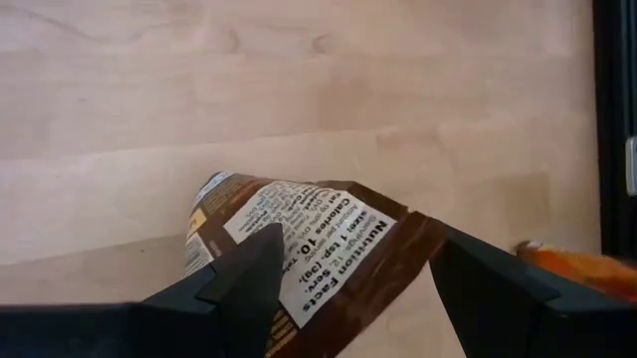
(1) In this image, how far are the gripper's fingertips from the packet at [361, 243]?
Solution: about 1.6 cm
